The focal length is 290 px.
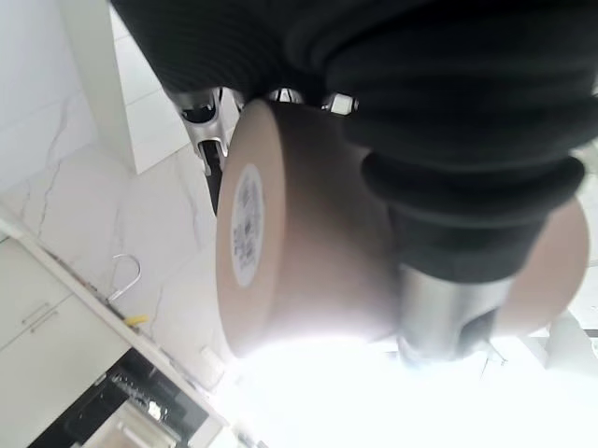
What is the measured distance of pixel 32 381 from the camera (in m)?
1.267

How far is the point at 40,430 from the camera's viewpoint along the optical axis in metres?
1.242

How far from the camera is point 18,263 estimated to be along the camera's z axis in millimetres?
1333

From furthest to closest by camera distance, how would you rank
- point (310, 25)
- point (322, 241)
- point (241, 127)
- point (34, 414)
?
point (34, 414), point (241, 127), point (322, 241), point (310, 25)

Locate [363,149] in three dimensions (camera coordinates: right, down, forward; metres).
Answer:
(0.016, -0.025, 0.078)

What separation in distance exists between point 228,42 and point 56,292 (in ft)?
5.797

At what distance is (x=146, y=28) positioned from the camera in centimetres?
6.3

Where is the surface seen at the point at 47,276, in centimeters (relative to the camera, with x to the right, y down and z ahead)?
(-121.5, 16.6, 136.9)

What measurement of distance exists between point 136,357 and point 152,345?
1.779 ft

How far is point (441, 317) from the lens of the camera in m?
0.072

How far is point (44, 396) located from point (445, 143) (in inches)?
72.25

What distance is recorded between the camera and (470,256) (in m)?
0.060

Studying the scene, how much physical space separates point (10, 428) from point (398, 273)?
1868mm

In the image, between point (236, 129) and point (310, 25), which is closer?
point (310, 25)

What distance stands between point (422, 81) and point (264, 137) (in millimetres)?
44

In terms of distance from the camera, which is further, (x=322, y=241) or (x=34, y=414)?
(x=34, y=414)

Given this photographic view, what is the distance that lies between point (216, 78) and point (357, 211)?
0.167 feet

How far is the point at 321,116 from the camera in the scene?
84mm

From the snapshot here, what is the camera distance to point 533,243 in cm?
6.3

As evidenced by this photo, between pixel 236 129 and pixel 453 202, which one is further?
pixel 236 129

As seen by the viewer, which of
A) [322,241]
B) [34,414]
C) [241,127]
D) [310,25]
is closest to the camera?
[310,25]

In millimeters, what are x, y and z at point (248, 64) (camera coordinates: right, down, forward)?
(-14, -43, 72)

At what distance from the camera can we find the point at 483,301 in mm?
67
